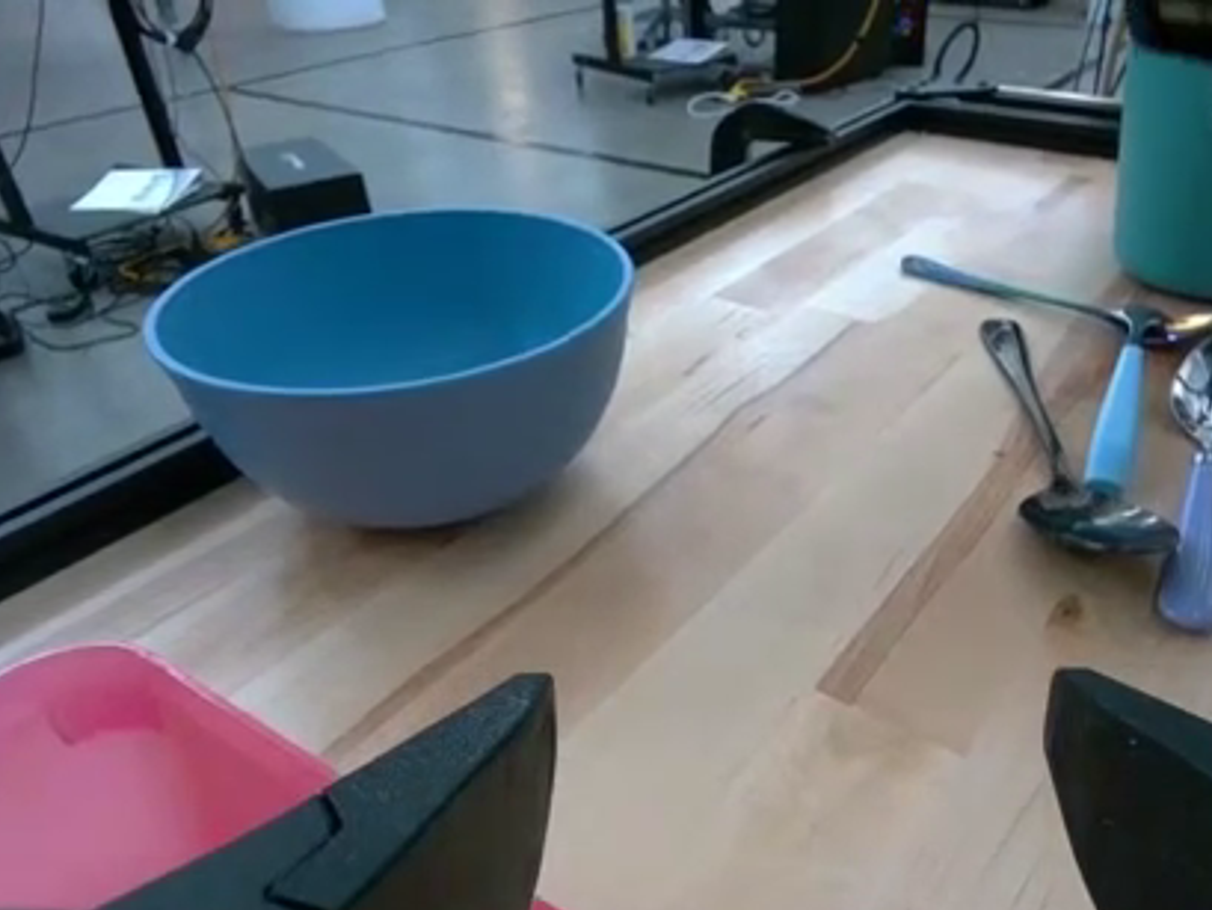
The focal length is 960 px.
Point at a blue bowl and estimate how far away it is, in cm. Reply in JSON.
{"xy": [392, 351], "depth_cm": 37.1}
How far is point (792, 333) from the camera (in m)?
0.437
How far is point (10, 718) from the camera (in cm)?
17.7
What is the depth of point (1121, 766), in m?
0.091
